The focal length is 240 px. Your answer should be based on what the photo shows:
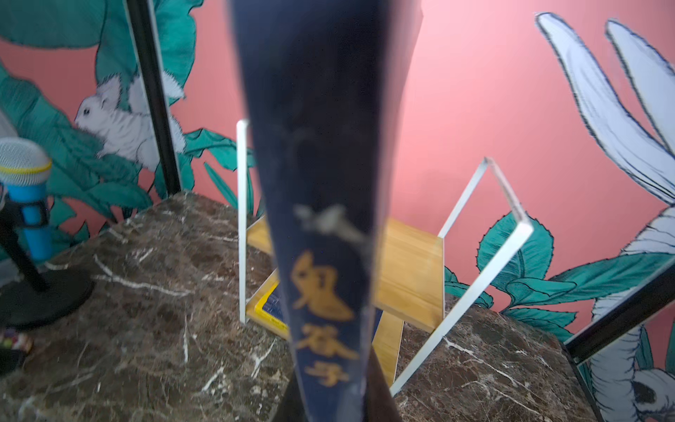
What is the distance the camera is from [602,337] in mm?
542

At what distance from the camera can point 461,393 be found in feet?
0.274

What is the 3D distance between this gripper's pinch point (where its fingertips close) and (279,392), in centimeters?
36.9

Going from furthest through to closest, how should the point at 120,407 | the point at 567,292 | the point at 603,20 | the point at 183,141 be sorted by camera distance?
the point at 183,141, the point at 567,292, the point at 603,20, the point at 120,407

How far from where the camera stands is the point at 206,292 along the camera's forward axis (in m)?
0.493

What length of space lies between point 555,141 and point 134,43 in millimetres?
921

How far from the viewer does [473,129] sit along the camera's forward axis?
0.471 m

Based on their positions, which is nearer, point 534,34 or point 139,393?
point 139,393

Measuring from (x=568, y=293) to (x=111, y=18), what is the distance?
1.167 meters

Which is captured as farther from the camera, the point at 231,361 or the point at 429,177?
the point at 429,177

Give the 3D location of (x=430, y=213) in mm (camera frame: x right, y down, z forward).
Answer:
(234, -12, 574)

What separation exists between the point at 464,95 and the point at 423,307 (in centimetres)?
38.2

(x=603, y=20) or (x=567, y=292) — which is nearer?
(x=603, y=20)

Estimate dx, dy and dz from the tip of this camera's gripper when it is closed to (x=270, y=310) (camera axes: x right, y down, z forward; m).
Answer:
(-0.113, 0.104, 0.332)

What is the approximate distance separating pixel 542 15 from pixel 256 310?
0.664 metres

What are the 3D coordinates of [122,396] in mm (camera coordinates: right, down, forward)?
(-306, 240, 340)

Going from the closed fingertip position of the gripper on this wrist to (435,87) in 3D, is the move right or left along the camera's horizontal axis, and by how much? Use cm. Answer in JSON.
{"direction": "right", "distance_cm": 19.7}

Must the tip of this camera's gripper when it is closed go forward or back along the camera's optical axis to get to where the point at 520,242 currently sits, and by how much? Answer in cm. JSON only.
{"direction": "forward", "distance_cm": 11.1}

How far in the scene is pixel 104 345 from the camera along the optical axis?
38.4 cm

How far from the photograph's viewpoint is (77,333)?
15.33 inches

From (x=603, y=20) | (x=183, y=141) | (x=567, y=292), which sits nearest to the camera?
(x=603, y=20)

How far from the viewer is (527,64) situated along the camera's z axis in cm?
40.6

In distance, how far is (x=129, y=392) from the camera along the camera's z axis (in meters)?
0.345

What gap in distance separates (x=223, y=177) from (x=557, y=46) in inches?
30.44

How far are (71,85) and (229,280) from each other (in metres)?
0.482

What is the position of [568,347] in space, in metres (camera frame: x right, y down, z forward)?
(0.597, 0.307, 0.600)

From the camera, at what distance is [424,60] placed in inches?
17.57
